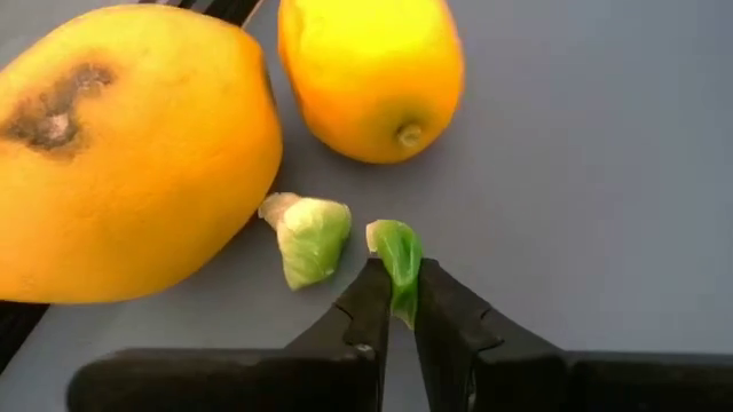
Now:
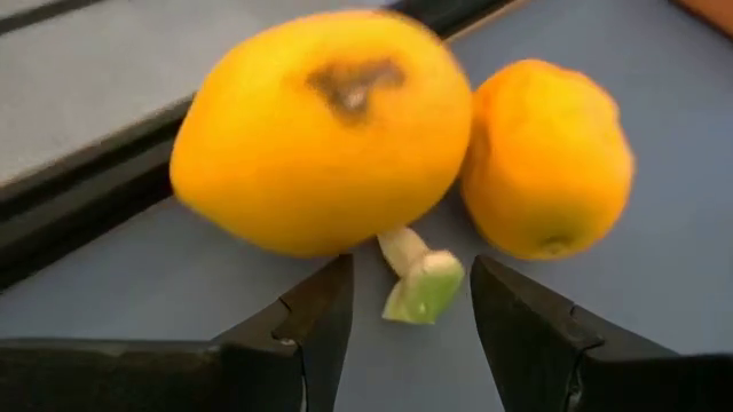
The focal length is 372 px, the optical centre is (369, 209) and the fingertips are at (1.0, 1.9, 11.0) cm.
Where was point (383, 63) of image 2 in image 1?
[79, 72]
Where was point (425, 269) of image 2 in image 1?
[288, 227]
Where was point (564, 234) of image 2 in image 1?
[406, 118]
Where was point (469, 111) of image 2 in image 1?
[234, 63]
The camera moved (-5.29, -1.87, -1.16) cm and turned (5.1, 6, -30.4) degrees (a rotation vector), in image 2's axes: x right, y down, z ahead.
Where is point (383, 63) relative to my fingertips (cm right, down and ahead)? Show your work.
Same point in image 1: (79, 72)
Lens distortion: small
With the camera's turn undone = (79, 72) rotated by (-5.1, -6, 30.4) degrees = (137, -42)
Parallax in x = 137 - 383 = -246 px
Pixels from centre = 137 - 369 = -232 px
Depth = (focal length * move right - pixels from centre * move ahead) / parallax = (372 * (-5.29) - (-232) * (-1.16)) / (-246) = (-1967.88 - 269.12) / (-246) = -2237 / (-246) = 9.1 cm
Right of the camera = (x - centre x) * depth / focal length = (383 - 369) * 9.1 / 372 = 0.3 cm
Down from the camera = (y - centre y) * depth / focal length = (63 - 209) * 9.1 / 372 = -3.6 cm
Offset = (right, down, depth) - fingertips = (0.3, -3.6, 9.1) - (1.0, 1.9, 11.0) = (-0.7, -5.5, -1.9) cm
If I closed now, would that point be between the fingertips? no
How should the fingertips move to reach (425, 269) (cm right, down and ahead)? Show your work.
Same point in image 1: (288, 227)
Lens distortion: small
With the camera's turn undone = (288, 227) rotated by (-5.1, -6, 30.4) degrees = (241, 204)
Parallax in x = 241 - 425 = -184 px
Pixels from centre = 241 - 369 = -128 px
Depth = (focal length * move right - pixels from centre * move ahead) / parallax = (372 * (-5.29) - (-128) * (-1.16)) / (-184) = (-1967.88 - 148.48) / (-184) = -2116.36 / (-184) = 11.5 cm
Right of the camera = (x - centre x) * depth / focal length = (425 - 369) * 11.5 / 372 = 1.7 cm
Down from the camera = (y - centre y) * depth / focal length = (269 - 209) * 11.5 / 372 = 1.9 cm
Offset = (right, down, depth) - fingertips = (1.7, 1.9, 11.5) - (1.0, 1.9, 11.0) = (0.7, 0.0, 0.5) cm
If I closed now, would that point be between the fingertips? maybe
